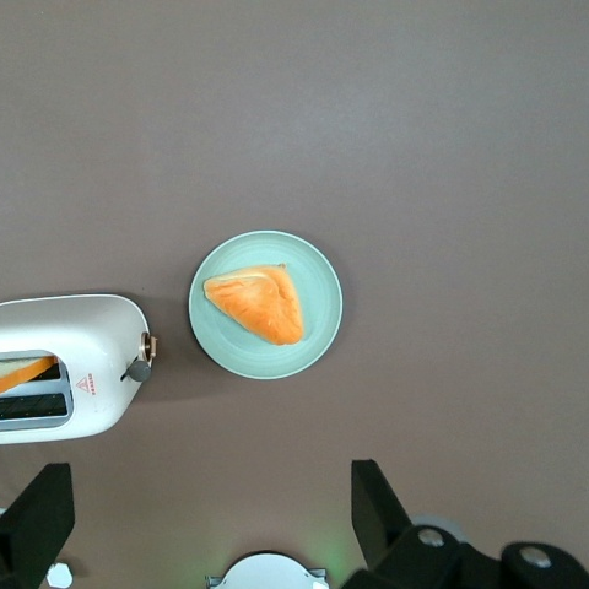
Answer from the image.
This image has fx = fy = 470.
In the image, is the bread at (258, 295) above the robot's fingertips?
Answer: yes
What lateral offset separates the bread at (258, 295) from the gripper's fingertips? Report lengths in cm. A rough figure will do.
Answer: right: 2 cm
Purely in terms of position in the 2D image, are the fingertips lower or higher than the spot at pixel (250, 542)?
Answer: higher
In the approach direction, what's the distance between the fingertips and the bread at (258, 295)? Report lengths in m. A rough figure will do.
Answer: around 0.44 m
